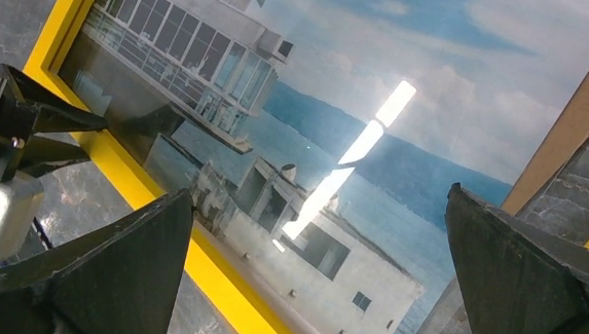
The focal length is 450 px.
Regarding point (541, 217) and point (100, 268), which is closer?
point (100, 268)

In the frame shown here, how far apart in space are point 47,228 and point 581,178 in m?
0.428

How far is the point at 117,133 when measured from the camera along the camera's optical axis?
0.373 m

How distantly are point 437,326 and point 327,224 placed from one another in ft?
0.276

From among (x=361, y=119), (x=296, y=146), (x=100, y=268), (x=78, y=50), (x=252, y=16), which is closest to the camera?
(x=100, y=268)

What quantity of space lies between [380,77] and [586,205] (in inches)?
4.98

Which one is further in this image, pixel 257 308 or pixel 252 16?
pixel 252 16

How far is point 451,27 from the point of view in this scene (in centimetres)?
23.8

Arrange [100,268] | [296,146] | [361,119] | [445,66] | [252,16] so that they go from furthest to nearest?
1. [252,16]
2. [296,146]
3. [361,119]
4. [445,66]
5. [100,268]

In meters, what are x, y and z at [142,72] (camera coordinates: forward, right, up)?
(0.360, -0.121, 0.076)

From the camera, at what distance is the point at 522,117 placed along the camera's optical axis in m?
0.220

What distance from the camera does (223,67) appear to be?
318 mm

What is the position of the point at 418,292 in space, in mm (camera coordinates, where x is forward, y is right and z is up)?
(245, 69, -69)

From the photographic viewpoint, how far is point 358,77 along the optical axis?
10.46 inches

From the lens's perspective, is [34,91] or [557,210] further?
[34,91]

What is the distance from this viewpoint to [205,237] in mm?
319

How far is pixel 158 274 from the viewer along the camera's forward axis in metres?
0.121

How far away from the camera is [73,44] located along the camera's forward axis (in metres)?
0.408

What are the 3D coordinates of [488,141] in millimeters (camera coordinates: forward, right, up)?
(228, 103, 14)

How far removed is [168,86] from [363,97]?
16.2 centimetres

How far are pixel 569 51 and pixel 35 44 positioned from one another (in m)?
0.426

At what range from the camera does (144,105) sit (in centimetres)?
35.8

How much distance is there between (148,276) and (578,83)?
0.211 meters
